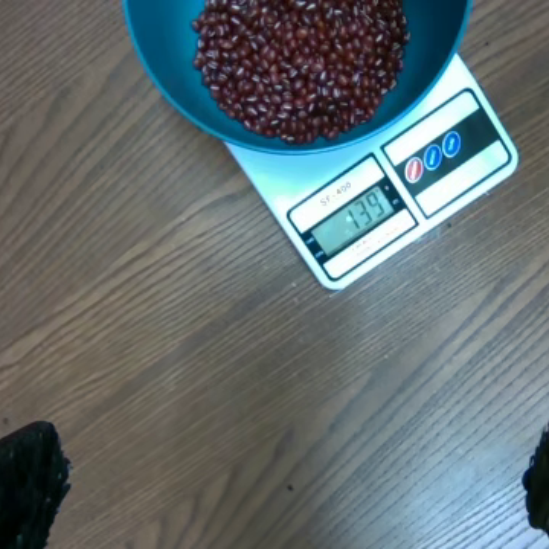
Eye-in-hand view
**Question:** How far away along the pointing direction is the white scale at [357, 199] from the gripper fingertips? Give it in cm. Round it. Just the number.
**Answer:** 24

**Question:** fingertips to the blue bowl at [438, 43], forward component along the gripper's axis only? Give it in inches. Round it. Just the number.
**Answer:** 8

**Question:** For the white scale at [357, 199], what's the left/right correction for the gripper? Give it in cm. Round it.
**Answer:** right 3

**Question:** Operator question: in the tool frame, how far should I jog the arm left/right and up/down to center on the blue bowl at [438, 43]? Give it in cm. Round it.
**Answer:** right 7 and up 7

